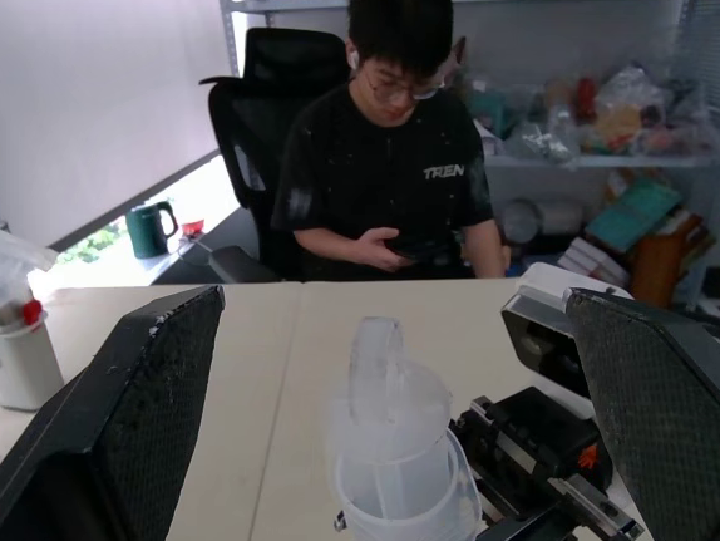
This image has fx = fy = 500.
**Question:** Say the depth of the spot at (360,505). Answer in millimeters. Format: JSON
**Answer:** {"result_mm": 163}

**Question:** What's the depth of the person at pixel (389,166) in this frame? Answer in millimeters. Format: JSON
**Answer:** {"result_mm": 1013}

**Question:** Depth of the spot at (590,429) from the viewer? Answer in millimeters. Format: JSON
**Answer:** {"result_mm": 201}

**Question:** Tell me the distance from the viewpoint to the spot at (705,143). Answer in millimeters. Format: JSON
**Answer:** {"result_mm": 1498}

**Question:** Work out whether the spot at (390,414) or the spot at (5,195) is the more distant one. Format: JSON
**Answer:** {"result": "spot at (5,195)"}

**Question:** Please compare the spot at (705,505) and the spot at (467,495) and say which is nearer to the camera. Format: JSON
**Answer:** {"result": "spot at (705,505)"}

